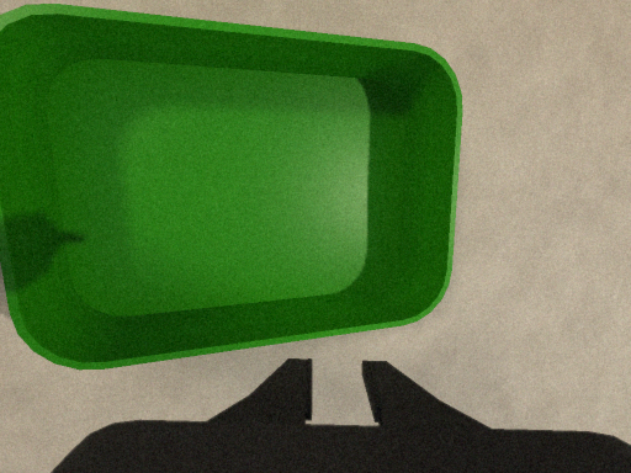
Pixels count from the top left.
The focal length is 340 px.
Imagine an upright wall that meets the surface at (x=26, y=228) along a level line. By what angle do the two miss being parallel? 0 degrees.
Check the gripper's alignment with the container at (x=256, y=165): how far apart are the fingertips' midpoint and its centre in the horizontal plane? 1.9 inches.
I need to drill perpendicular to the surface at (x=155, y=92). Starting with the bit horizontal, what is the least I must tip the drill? 90 degrees.
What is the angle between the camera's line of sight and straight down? 19 degrees.
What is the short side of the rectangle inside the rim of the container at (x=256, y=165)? 9.0 inches.
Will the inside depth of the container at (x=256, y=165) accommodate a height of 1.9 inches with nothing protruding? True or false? True.
